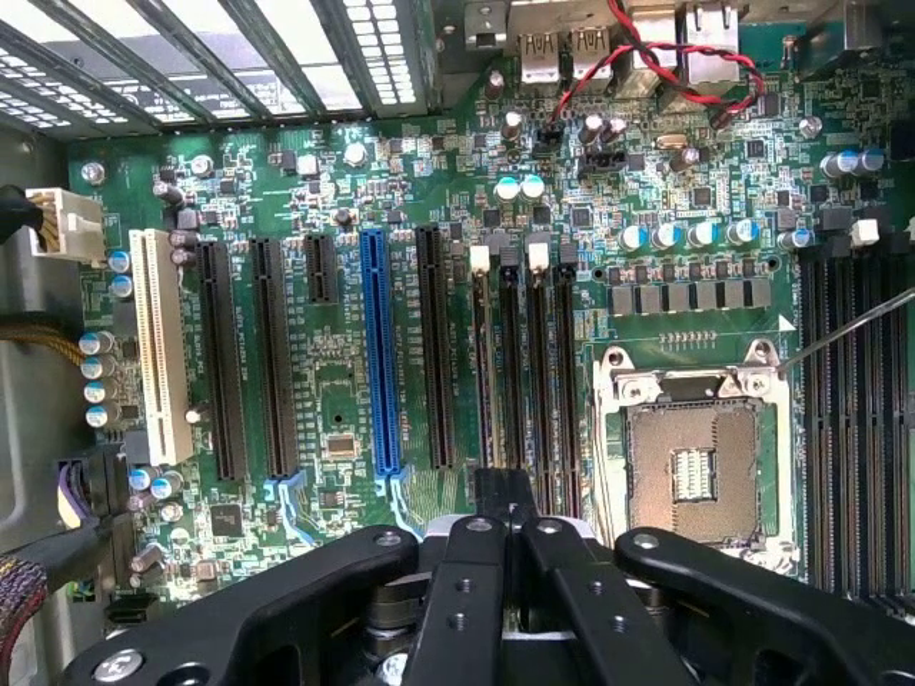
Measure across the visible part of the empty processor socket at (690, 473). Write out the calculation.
Physical span: about 4.8 cm
Edge pixels: (632, 473), (755, 473)
Apparent span = 755 - 632 = 123 px
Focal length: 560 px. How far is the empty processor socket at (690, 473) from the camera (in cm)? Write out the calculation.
Depth = focal length * physical span / apparent span = 560 * 4.8 / 123 = 21.9 cm
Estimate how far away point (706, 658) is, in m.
0.096
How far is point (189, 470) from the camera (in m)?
0.219
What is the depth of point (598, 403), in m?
0.213
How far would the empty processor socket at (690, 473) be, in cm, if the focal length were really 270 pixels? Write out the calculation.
Depth = focal length * physical span / apparent span = 270 * 4.8 / 123 = 10.5 cm
